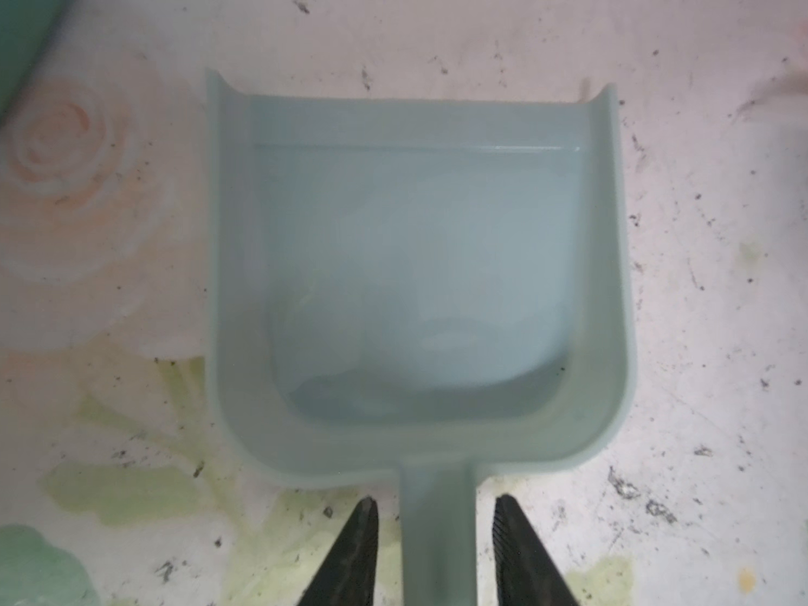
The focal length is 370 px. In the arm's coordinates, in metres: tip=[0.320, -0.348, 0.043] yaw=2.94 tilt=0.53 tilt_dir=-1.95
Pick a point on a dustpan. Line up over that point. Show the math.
Dustpan: at (420, 270)
Spot straight below the gripper: (426, 478)
Offset right in the picture ≈ -0.002 m
Offset up in the picture ≈ 0.066 m
Picture right, in the arm's axes = (cos(yaw), sin(yaw)) = (cos(2.94), sin(2.94)) = (-0.980, 0.200)
Picture up, in the arm's axes = (-sin(yaw), cos(yaw)) = (-0.200, -0.980)
Move = offset right × picture right + offset up × picture up = -0.002 × (-0.980, 0.200) + 0.066 × (-0.200, -0.980) = (-0.011, -0.065) m
Goal = tip + move = (0.320, -0.348) + (-0.011, -0.065) = (0.309, -0.413) m
Distance to move = √((-0.011)² + (-0.065)²) = 0.066 m
Lined up already (within 0.02 m)? 0.066 ≥ 0.02, so no
